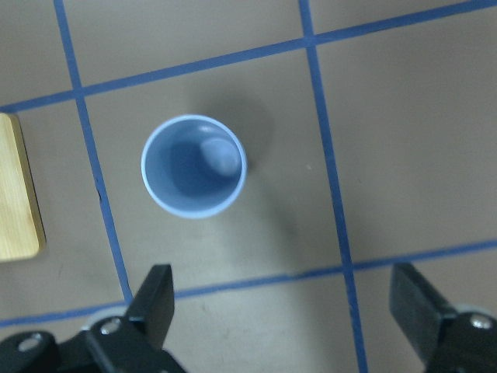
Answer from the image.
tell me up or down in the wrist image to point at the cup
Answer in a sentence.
Per the wrist feed, pointing the jaws at the cup needs a move up.
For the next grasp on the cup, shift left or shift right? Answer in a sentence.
To line up with the cup, the gripper must shift left.
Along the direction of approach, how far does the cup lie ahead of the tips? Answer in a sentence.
Looking down the gripper's axis, the fingertips are behind the cup by 0.221 m.
